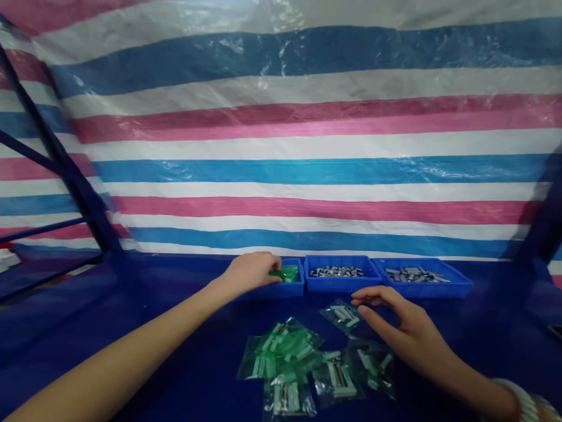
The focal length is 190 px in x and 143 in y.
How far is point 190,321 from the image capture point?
0.239 meters

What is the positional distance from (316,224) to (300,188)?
143mm

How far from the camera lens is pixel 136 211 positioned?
60.3 cm

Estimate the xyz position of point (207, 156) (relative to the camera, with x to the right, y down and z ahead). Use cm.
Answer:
(-17.3, -17.2, 45.6)

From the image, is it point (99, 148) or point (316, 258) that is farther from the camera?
point (99, 148)

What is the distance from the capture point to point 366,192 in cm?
42.3

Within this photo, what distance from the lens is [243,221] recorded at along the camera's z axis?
1.774ft

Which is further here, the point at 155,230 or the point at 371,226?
the point at 155,230

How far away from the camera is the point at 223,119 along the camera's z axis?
0.397 meters

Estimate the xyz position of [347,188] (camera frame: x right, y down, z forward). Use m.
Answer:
(0.156, -0.071, 0.430)

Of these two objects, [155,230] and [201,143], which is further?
[155,230]

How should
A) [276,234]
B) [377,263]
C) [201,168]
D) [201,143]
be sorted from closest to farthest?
1. [377,263]
2. [201,143]
3. [201,168]
4. [276,234]

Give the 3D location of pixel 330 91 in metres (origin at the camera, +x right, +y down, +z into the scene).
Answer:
(0.090, -0.286, 0.329)

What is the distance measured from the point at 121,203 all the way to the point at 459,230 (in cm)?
94.3

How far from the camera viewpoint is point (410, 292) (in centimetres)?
34.2

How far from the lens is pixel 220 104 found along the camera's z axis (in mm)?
378

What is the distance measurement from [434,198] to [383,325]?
366 mm

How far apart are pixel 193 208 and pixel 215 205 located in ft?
0.222

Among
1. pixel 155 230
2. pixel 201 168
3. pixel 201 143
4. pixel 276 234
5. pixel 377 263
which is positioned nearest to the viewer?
pixel 377 263

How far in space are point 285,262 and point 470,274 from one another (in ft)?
1.759

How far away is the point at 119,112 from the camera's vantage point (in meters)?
0.455

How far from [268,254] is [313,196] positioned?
22.0cm

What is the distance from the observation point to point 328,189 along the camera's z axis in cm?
43.9
